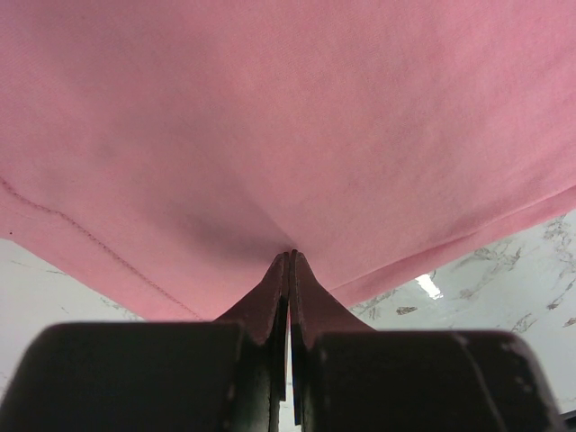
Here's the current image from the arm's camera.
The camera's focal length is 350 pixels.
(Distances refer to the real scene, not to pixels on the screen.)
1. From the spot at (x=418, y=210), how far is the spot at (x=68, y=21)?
13.1 cm
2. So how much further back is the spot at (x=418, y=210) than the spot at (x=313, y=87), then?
3.1 cm
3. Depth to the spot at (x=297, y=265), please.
12.7 cm
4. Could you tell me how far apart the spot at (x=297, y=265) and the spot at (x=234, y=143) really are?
4.8 cm
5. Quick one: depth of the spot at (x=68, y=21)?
9.5 cm
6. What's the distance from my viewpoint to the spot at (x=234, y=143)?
12.0 cm
